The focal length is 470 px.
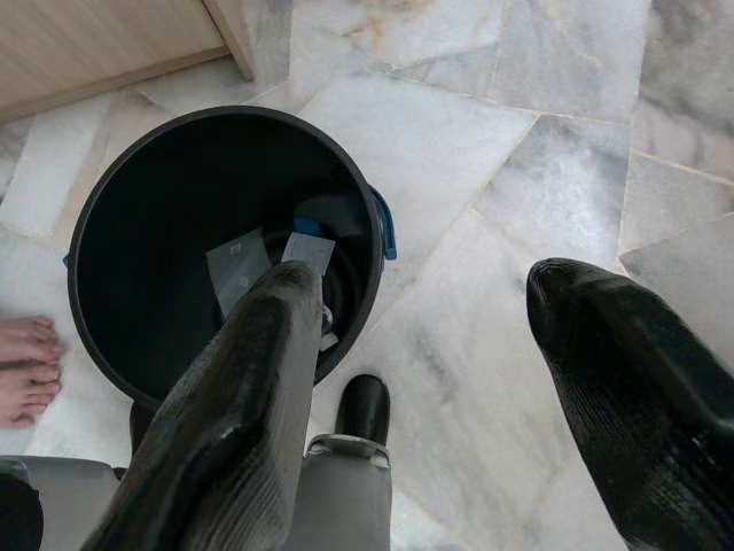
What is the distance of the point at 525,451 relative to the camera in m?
0.638

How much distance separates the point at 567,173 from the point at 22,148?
907 millimetres

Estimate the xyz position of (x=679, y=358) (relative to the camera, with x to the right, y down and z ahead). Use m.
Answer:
(0.040, 0.011, 0.059)

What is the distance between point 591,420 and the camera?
0.245 feet

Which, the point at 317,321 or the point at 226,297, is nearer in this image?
the point at 317,321

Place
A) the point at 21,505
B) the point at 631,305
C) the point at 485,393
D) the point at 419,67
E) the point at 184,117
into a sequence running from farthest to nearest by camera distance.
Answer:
1. the point at 419,67
2. the point at 485,393
3. the point at 184,117
4. the point at 21,505
5. the point at 631,305

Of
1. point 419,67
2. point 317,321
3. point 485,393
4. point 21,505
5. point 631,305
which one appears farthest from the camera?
point 419,67

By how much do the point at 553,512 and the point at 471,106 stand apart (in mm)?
607

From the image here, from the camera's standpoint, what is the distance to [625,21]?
2.456 ft

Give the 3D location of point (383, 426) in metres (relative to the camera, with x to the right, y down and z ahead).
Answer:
(0.029, 0.210, 0.630)

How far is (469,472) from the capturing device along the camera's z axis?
25.09 inches

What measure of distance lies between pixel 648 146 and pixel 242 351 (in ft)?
2.686

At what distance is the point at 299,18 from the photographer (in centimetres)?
79.6

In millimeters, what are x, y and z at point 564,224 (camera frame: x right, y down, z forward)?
(306, -71, 698)

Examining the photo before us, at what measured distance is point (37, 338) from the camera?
2.299 feet

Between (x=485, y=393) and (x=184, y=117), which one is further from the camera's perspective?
(x=485, y=393)

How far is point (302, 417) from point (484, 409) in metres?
0.626

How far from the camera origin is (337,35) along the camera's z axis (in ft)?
2.577

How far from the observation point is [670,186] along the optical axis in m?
0.696

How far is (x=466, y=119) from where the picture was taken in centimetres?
74.0

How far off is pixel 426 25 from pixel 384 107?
0.534 feet

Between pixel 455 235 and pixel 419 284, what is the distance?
0.307 feet

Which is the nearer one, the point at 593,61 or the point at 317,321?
the point at 317,321
